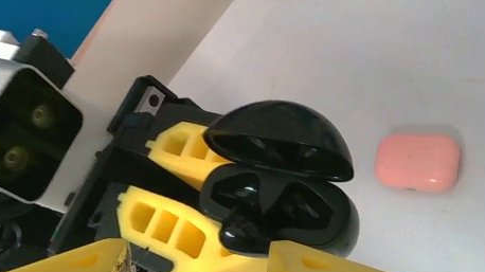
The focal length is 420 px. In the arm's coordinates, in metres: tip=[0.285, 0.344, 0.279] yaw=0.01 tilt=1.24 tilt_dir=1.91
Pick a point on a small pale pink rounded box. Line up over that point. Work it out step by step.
Small pale pink rounded box: pixel (418, 161)
Where the gripper would land: below the image
Gap right in the image ≈ -0.001 m
Gap up in the image ≈ 0.129 m
Image right, in the arm's axes = (cos(yaw), sin(yaw)) = (cos(0.01), sin(0.01)) = (1.000, 0.010)
Image up, in the arm's axes = (-sin(yaw), cos(yaw)) = (-0.010, 1.000)
Move = gap right × image right + gap up × image up = -0.001 × (1.000, 0.010) + 0.129 × (-0.010, 1.000) = (-0.002, 0.129) m
New position = tip + move = (0.285, 0.344) + (-0.002, 0.129) = (0.283, 0.473) m
Distance to move = √((-0.002)² + 0.129²) = 0.129 m
Lined up already (within 0.02 m)? 0.129 ≥ 0.02, so no
